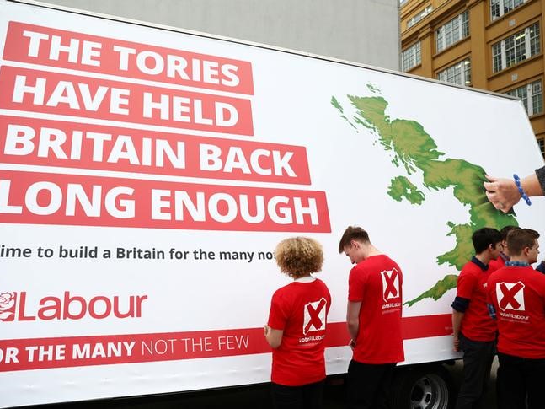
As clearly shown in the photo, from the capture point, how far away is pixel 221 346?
2.88m

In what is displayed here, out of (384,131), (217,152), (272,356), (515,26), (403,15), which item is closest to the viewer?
(272,356)

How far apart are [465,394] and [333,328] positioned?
1408 millimetres

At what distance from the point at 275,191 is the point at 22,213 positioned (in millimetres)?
1866

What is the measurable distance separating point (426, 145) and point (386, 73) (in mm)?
916

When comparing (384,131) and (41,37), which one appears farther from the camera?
(384,131)

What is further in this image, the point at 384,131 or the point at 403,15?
the point at 403,15

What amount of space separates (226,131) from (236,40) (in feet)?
3.36

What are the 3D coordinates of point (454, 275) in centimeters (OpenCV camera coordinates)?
(176, 68, 404)

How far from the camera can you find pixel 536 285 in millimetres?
3211

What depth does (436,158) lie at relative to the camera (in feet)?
14.4

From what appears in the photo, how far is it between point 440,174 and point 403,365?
198cm

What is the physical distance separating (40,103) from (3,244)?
110cm

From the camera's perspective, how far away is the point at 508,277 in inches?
131

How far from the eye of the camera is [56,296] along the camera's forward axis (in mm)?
2547

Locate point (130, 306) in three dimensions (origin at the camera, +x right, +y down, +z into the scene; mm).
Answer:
(-945, 676, 2700)

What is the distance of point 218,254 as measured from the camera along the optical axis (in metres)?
3.06

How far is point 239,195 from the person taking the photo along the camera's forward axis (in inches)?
130

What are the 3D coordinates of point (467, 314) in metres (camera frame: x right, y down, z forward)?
(1.74, 0.98, 3.75)

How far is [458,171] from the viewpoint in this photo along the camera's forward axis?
14.8 ft

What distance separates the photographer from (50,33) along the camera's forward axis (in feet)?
10.7

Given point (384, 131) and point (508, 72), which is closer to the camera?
point (384, 131)

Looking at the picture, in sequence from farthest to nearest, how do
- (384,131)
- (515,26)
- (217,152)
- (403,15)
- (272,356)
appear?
(403,15) > (515,26) > (384,131) > (217,152) > (272,356)
